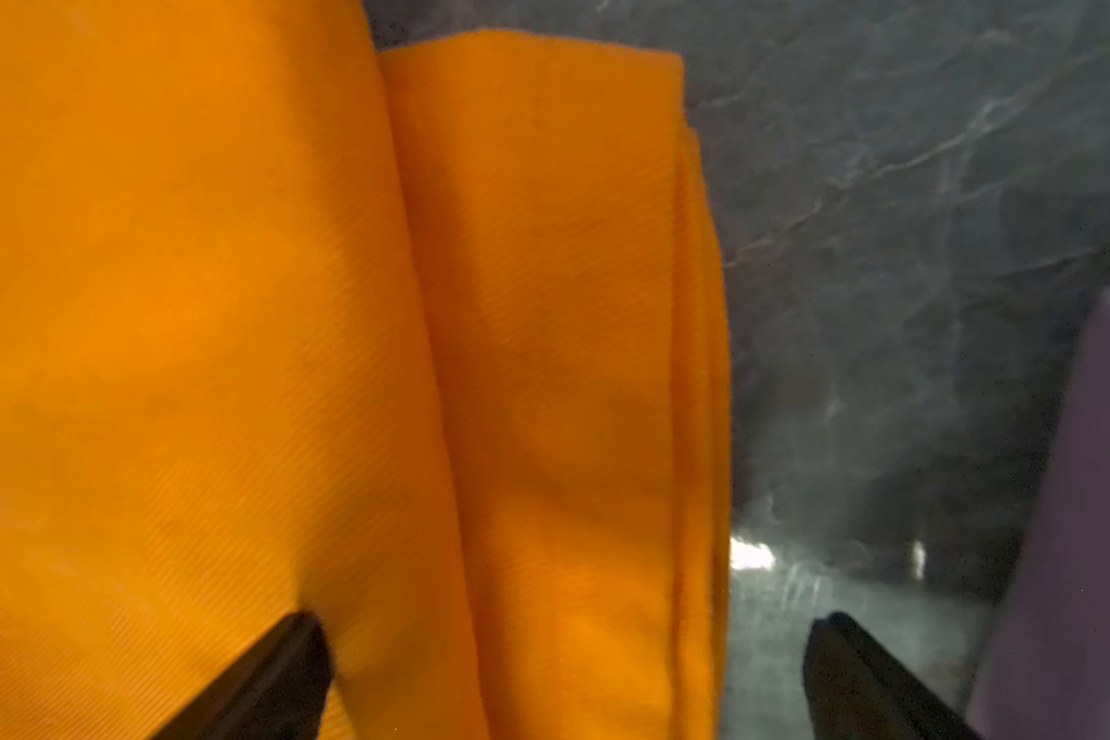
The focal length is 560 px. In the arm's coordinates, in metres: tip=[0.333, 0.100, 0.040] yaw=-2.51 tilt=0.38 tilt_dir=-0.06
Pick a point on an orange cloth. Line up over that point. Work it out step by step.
Orange cloth: pixel (103, 279)
Going straight down, the gripper lands at: (567, 627)
Offset right in the image ≈ -0.078 m
Offset up in the image ≈ 0.058 m
Image right, in the arm's axes = (cos(yaw), sin(yaw)) = (cos(-2.51), sin(-2.51)) = (-0.807, -0.590)
Image up, in the arm's axes = (-sin(yaw), cos(yaw)) = (0.590, -0.807)
Move = offset right × image right + offset up × image up = -0.078 × (-0.807, -0.590) + 0.058 × (0.590, -0.807) = (0.097, -0.001) m
New position = tip + move = (0.333, 0.100) + (0.097, -0.001) = (0.430, 0.099) m
Length of the move = √(0.097² + (-0.001)²) = 0.097 m
Lined up before the move (within 0.02 m)? 0.097 ≥ 0.02, so no
